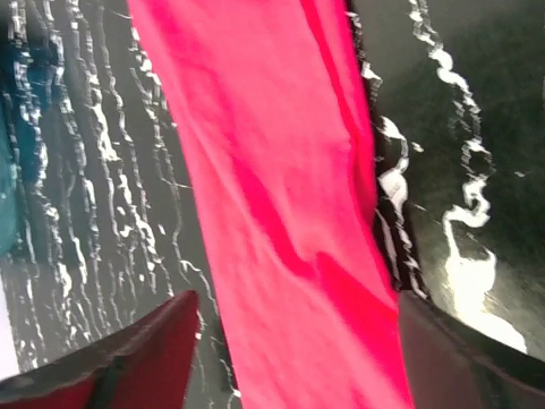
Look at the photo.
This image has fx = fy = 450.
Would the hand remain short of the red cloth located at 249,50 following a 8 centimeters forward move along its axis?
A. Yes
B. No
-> A. Yes
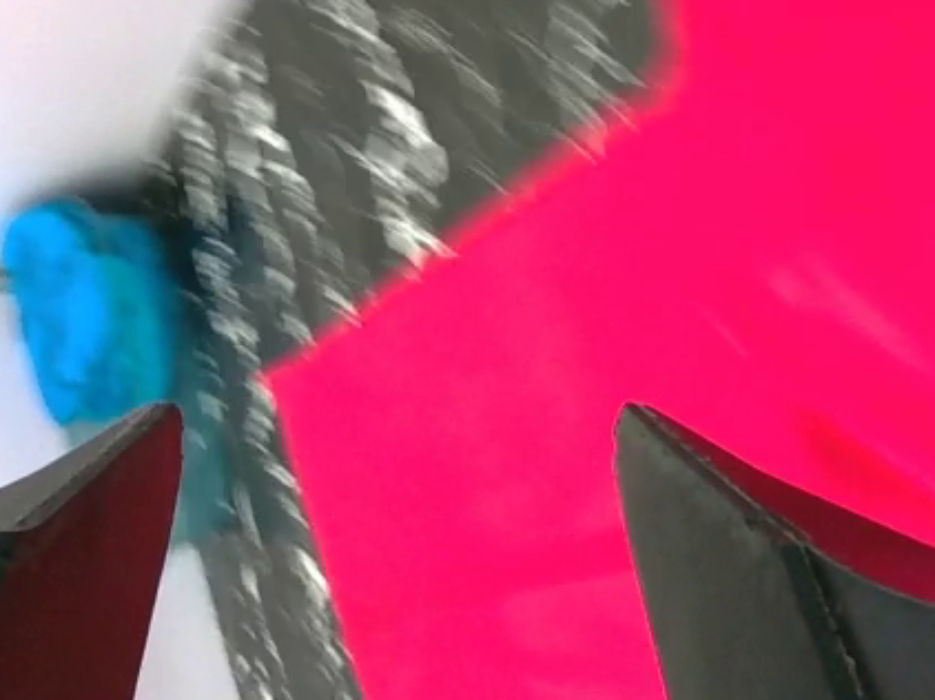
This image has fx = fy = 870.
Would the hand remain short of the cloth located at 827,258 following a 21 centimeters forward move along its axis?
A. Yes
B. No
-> B. No
